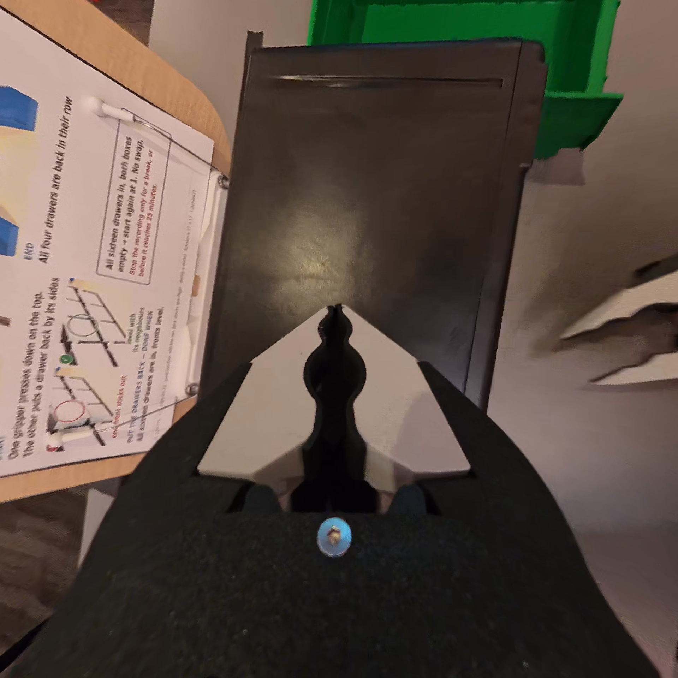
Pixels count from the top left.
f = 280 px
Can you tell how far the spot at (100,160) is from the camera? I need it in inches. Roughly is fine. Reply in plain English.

The range from the camera to the spot at (100,160) is 8 inches.

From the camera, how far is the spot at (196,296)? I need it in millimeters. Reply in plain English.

The distance between the lens and the spot at (196,296) is 265 millimeters.

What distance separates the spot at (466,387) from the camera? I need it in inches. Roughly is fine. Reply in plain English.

From the viewpoint of this photo, the spot at (466,387) is 6 inches away.

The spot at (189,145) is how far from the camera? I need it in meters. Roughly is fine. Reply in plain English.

The spot at (189,145) sits 0.24 meters from the camera.

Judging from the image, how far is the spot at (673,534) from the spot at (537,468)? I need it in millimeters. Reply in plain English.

The actual distance between the spot at (673,534) and the spot at (537,468) is close to 148 millimeters.

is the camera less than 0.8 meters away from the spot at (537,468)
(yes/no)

yes

